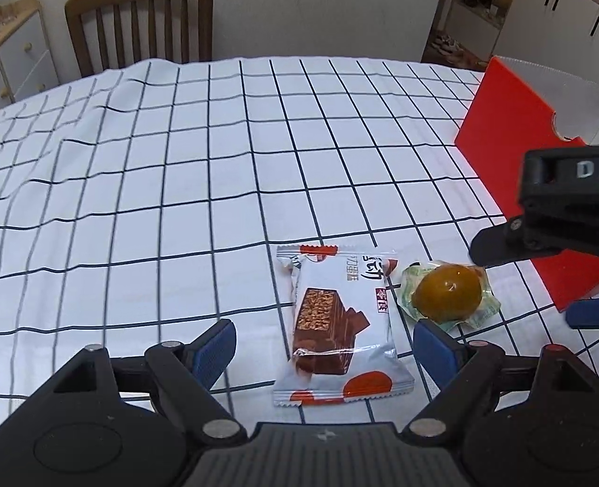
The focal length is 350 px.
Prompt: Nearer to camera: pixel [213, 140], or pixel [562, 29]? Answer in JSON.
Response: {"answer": "pixel [213, 140]"}

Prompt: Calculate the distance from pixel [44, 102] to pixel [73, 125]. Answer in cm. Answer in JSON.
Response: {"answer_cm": 10.5}

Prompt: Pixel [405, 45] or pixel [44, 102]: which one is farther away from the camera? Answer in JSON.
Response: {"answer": "pixel [405, 45]"}

